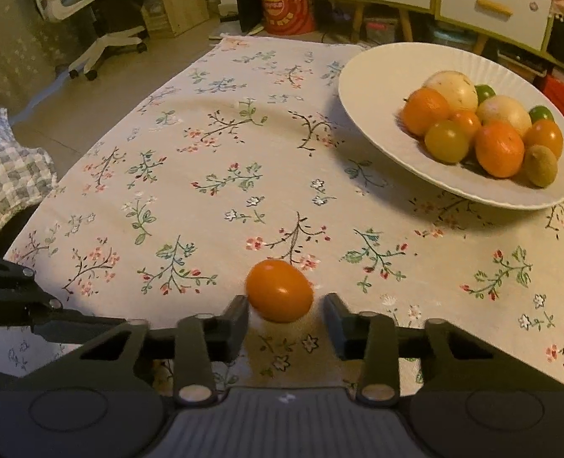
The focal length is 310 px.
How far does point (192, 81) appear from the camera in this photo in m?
0.329

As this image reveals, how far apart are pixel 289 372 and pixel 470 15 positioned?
109.0 cm

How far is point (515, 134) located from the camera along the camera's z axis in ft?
0.519

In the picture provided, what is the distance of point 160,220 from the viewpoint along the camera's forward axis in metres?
0.216

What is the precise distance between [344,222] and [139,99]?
45.14 inches

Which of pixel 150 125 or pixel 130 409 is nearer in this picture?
pixel 130 409

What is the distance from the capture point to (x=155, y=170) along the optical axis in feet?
0.817

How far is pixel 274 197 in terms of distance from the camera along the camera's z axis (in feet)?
0.709

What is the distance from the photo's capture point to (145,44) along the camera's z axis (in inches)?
56.83

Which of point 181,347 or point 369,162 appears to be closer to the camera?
point 181,347

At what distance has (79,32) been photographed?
51.72 inches

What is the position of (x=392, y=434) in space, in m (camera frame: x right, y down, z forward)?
(0.018, 0.034, 0.041)

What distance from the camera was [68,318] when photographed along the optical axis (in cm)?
12.7

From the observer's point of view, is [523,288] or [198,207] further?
[198,207]

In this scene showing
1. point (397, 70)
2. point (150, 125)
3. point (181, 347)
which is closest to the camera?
point (181, 347)

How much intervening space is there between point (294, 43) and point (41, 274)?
39.6cm

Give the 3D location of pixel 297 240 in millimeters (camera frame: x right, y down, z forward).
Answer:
(10, 7, 194)

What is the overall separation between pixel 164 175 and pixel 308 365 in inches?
7.29

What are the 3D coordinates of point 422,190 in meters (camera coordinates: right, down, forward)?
(0.100, -0.028, 0.205)

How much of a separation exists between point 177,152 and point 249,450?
9.97 inches

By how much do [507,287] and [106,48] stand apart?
2.049 m

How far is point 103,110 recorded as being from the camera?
105.6 centimetres

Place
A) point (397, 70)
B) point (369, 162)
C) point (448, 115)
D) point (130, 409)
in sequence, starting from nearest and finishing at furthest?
point (130, 409)
point (448, 115)
point (369, 162)
point (397, 70)
